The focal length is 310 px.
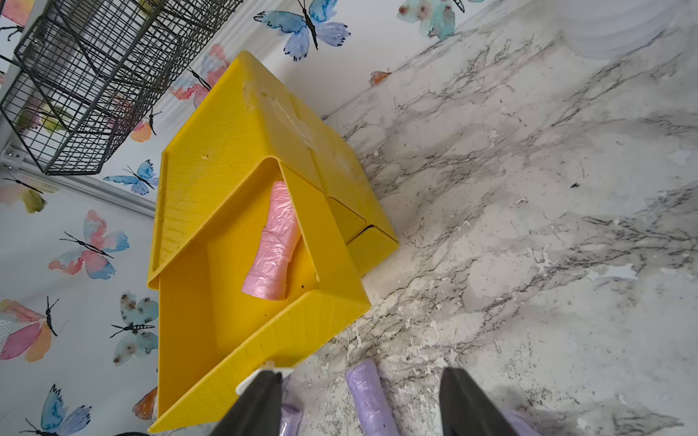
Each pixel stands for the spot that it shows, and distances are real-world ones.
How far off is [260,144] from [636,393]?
35.1 cm

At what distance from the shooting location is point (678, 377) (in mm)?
224

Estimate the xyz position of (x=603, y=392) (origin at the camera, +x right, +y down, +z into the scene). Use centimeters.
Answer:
(20.5, 13.1, 24.6)

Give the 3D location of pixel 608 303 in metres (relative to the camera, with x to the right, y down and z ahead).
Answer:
(0.224, 0.069, 0.262)

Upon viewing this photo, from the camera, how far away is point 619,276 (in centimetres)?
26.4

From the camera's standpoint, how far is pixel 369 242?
1.223 feet

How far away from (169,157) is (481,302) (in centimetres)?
42.5

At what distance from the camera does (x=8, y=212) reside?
0.62m

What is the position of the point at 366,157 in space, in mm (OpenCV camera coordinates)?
(30, -95, 511)

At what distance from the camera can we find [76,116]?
540 mm

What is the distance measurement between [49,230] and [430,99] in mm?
810

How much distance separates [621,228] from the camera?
0.27m

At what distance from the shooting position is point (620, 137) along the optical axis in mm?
298

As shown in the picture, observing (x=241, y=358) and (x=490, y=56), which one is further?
(x=490, y=56)

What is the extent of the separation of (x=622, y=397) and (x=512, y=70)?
13.75 inches

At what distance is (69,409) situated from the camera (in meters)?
0.60

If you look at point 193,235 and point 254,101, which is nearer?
point 193,235

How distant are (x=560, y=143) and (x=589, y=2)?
0.12 m

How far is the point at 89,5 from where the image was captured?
1.327ft

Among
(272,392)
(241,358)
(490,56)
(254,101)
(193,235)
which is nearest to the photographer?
(272,392)

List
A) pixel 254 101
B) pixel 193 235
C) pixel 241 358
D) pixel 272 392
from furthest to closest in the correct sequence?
1. pixel 254 101
2. pixel 193 235
3. pixel 241 358
4. pixel 272 392

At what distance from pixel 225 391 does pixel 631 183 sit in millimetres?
394

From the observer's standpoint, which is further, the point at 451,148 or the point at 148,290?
the point at 148,290
